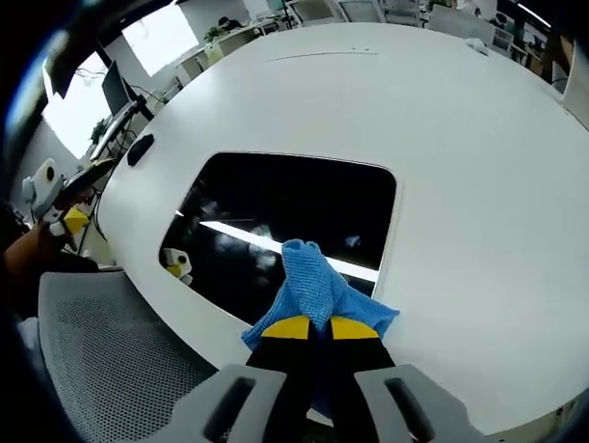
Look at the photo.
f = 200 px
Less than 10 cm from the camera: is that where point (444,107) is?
Nope
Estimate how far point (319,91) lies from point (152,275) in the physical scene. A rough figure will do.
34 cm
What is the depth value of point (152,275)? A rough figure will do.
20 cm
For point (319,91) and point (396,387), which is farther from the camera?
Point (319,91)
